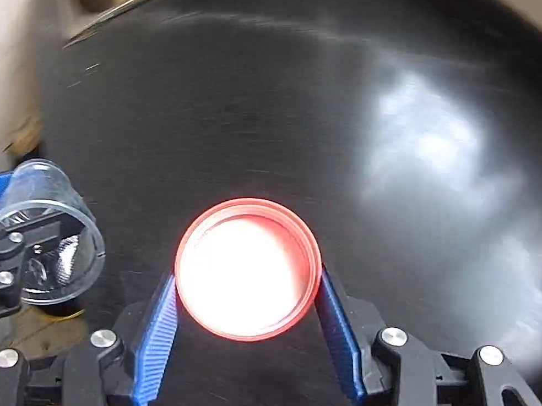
**Question:** For a 3 cm opening, is the round red lid at (247, 270) narrow enough?
**Answer:** No

**Question:** Please tell me the depth of the round red lid at (247, 270) as seen from the camera.
**Answer:** Roughly 12.0 cm

